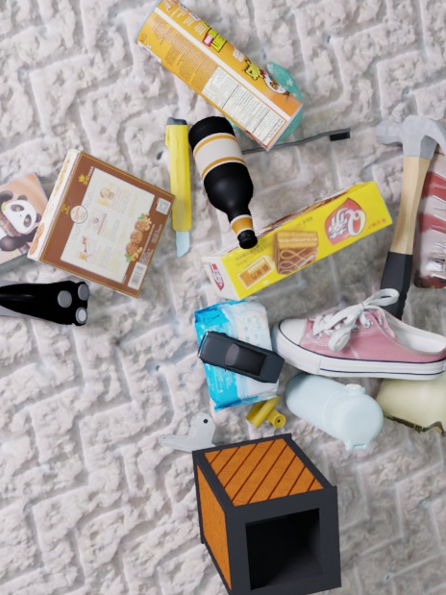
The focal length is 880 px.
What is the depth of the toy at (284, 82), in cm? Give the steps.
Edge pixels: (277, 63), (238, 133)
Actual size parallel to the image plane ~ 10.6 cm
Size in the image = sqrt((277 - 238)**2 + (133 - 63)**2) = 80 px
Distance = focal length * actual size / size in the image = 880 * 10.6 / 80 = 116.6 cm
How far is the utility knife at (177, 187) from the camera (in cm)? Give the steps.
Edge pixels: (175, 118), (185, 254)
Actual size parallel to the image plane ~ 17.8 cm
Size in the image = sqrt((185 - 175)**2 + (254 - 118)**2) = 136 px
Distance = focal length * actual size / size in the image = 880 * 17.8 / 136 = 115.2 cm
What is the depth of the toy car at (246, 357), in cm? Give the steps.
Edge pixels: (200, 344), (281, 370)
Actual size parallel to the image plane ~ 10.9 cm
Size in the image = sqrt((281 - 200)**2 + (370 - 344)**2) = 85 px
Distance = focal length * actual size / size in the image = 880 * 10.9 / 85 = 112.8 cm
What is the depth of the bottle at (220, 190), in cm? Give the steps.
Edge pixels: (205, 117), (249, 248)
Actual size parallel to the image plane ~ 17.2 cm
Size in the image = sqrt((249 - 205)**2 + (248 - 117)**2) = 138 px
Distance = focal length * actual size / size in the image = 880 * 17.2 / 138 = 109.7 cm
